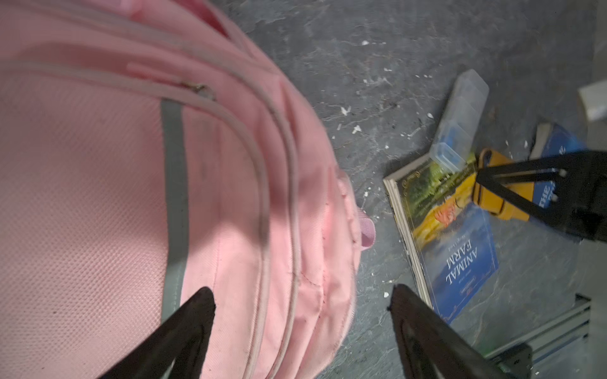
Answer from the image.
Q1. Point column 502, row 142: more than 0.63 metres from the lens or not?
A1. no

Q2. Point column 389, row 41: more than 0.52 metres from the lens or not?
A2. no

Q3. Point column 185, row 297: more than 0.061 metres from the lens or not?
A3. yes

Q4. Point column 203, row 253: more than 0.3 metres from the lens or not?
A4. no

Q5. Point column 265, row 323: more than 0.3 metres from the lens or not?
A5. no

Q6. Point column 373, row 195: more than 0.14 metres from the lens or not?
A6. yes

